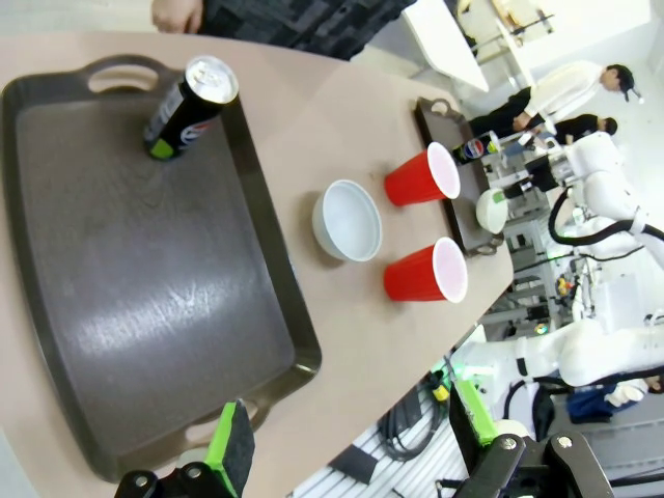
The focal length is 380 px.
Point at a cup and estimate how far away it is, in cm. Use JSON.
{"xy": [432, 274], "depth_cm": 51.0}
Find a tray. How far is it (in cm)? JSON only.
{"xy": [167, 306], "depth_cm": 36.3}
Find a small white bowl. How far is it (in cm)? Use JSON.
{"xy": [347, 218], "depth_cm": 55.3}
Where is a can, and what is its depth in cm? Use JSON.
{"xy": [205, 87], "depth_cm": 29.8}
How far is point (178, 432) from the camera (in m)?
0.34
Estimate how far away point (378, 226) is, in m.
0.56
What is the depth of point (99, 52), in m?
0.33
